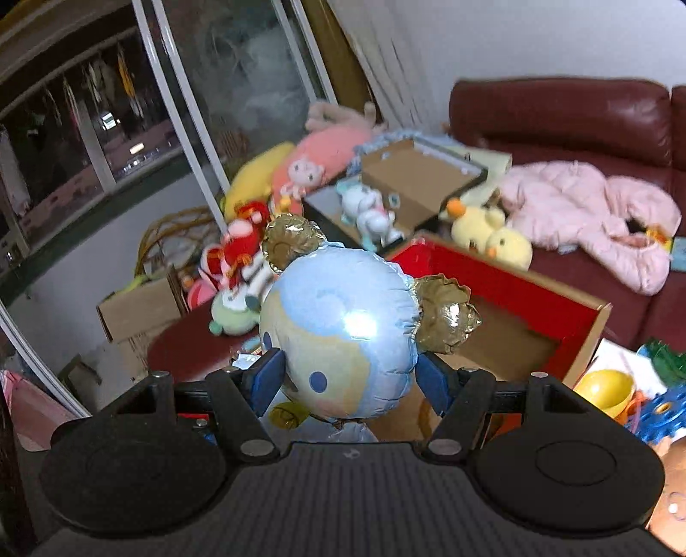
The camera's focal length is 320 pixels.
(1) ok so the white toy at 369,210 and the open red cardboard box at 506,279, which one is further away from the camera in this shot
Reply in plain English.
Solution: The white toy is farther.
(2) Next, the distance between the pink jacket at 600,223 and the white toy at 369,210. Reply in plain English.
Solution: Estimated: 0.640 m.
(3) Which one is less deep in the scene, the spot at pixel 515,104 or the spot at pixel 346,23? Reply in plain English.
Solution: I'd say the spot at pixel 515,104.
(4) How far apart are the open red cardboard box at 506,279 and the spot at pixel 346,23 in real space, point to point? Reply in plain English.
Solution: About 1.483 m, straight-line.
(5) Estimate the real-world distance between the spot at pixel 449,258 and the spot at pixel 515,104. Reply in plain English.
Solution: Best guess: 0.944 m.
